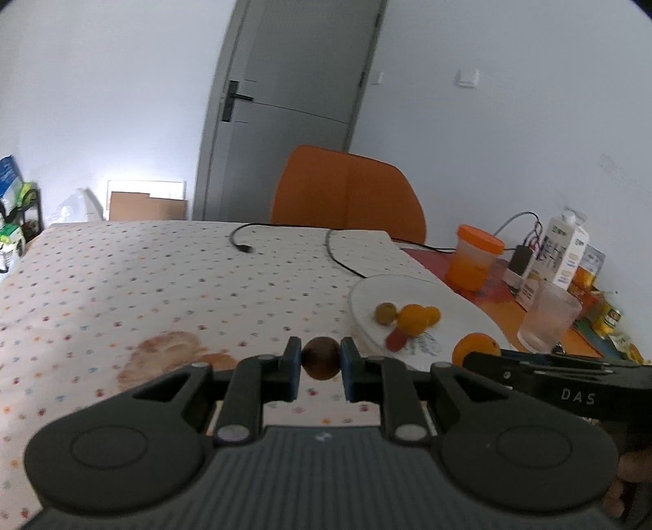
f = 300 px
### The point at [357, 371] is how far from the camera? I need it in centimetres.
Approximately 11 cm.

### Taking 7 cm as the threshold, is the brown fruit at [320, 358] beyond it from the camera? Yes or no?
yes

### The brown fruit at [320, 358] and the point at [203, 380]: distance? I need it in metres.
I get 0.07 m.

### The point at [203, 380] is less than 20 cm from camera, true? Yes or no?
yes

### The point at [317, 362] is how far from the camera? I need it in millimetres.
Roughly 139 mm.

